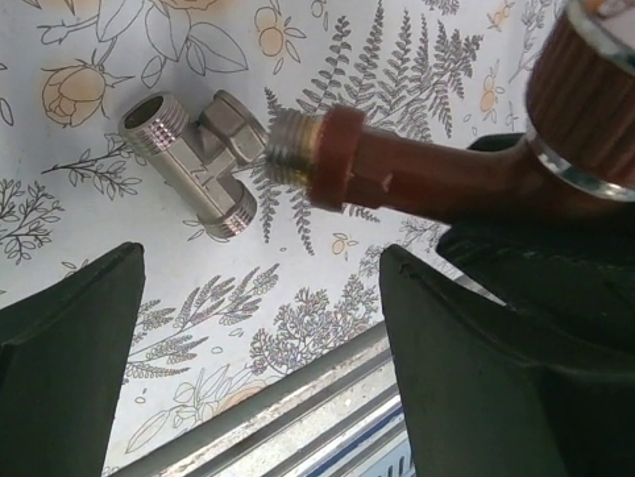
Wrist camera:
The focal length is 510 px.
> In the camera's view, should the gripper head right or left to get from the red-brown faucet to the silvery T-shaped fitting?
Left.
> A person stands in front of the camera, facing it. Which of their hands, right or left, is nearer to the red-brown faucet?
Left.
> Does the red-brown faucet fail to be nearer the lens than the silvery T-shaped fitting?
No.
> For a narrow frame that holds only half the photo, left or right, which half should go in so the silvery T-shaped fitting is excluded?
Right.
